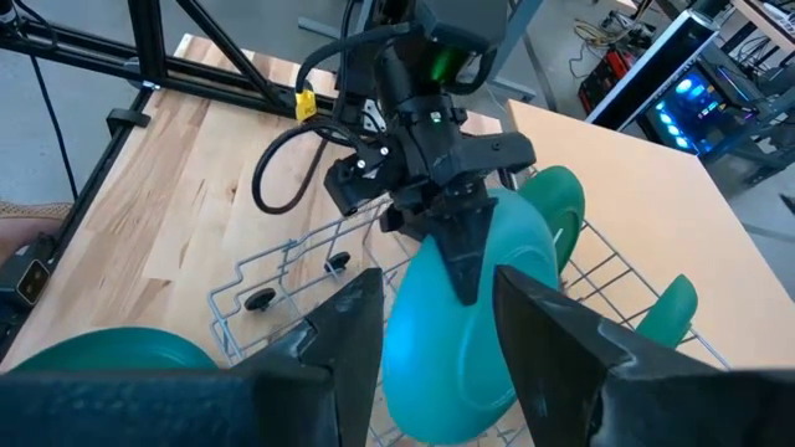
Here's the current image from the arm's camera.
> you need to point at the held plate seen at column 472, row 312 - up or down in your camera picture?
down
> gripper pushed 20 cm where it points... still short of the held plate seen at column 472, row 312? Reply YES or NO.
NO
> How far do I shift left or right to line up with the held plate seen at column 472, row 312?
right by 4.7 cm
